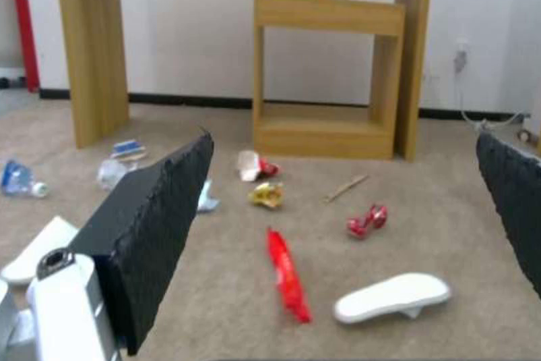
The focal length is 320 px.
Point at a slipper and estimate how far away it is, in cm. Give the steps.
Position in the image: (405, 293)
Edges: (336, 301), (450, 292)
Size in the image = sqrt((450 - 336)**2 + (301 - 292)**2) = 114 px
Actual size ~ 24.2 cm
Depth = focal length * actual size / size in the image = 320 * 24.2 / 114 = 67.9 cm
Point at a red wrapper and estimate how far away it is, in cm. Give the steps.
Position in the image: (288, 283)
Edges: (271, 228), (301, 323)
Size in the image = sqrt((301 - 271)**2 + (323 - 228)**2) = 100 px
Actual size ~ 21.9 cm
Depth = focal length * actual size / size in the image = 320 * 21.9 / 100 = 70.1 cm
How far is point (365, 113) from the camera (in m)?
1.613
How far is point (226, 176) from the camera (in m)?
1.139
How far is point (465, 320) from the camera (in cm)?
65.6
